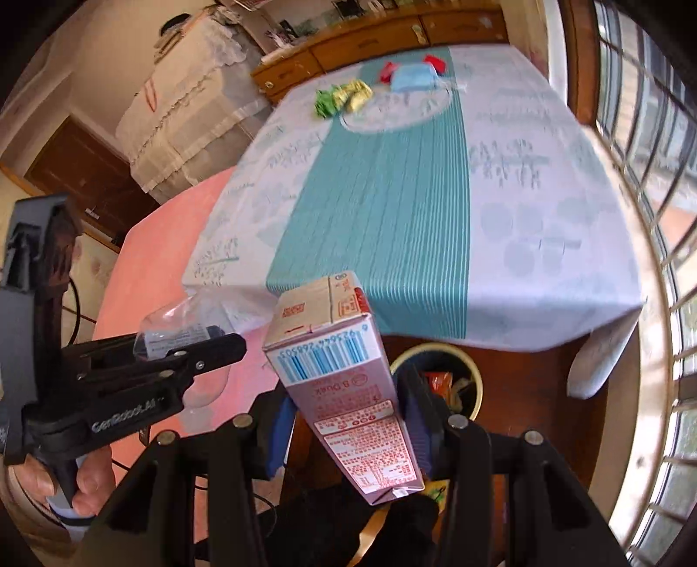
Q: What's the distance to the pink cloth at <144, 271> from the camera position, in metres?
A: 0.901 metres
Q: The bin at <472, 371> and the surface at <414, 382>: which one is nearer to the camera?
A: the surface at <414, 382>
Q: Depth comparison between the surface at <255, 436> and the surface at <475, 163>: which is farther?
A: the surface at <475, 163>
